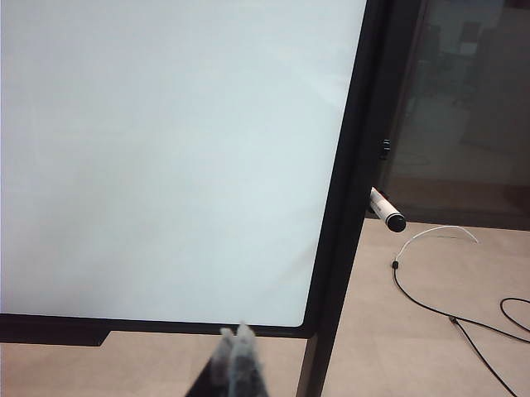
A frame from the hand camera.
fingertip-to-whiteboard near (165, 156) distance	0.272 m
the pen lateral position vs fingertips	0.105 m right
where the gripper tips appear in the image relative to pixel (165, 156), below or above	below
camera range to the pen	0.326 m
